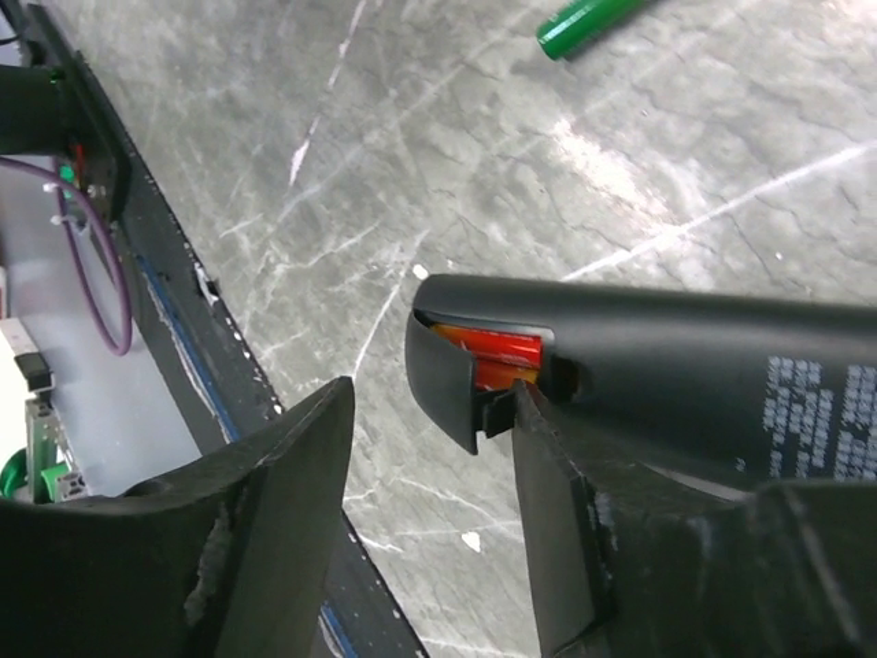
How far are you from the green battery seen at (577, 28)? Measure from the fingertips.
around 10.3 cm
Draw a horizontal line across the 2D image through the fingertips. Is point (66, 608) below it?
yes
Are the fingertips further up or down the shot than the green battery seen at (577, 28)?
down
